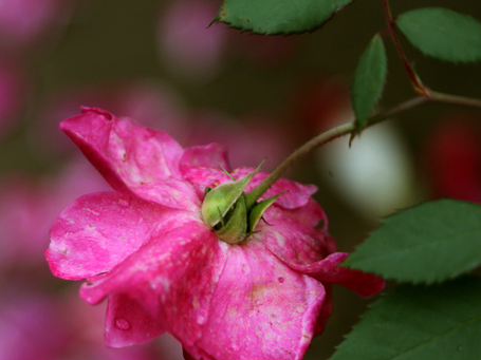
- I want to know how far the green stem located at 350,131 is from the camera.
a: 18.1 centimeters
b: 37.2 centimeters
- a
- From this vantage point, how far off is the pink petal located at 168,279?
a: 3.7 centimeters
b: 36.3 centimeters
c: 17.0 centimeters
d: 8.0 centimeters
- c
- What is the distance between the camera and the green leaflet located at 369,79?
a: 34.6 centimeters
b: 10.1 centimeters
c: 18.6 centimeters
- c
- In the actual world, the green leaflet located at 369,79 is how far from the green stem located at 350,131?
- 1.4 centimeters.
